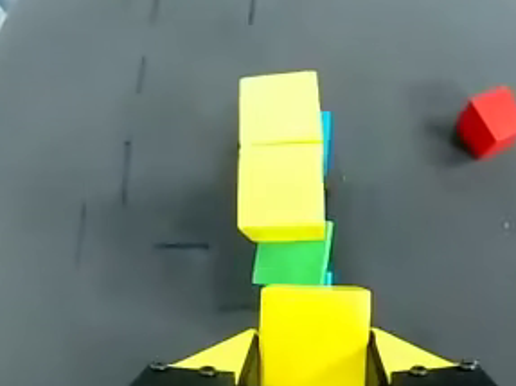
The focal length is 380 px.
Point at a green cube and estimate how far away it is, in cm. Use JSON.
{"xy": [281, 263], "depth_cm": 15.4}
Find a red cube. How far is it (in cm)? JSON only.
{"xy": [493, 121], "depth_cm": 20.1}
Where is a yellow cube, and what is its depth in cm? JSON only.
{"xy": [313, 327], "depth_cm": 10.5}
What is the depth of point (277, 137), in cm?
13.7
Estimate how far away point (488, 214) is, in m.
0.216
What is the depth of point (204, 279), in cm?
21.0
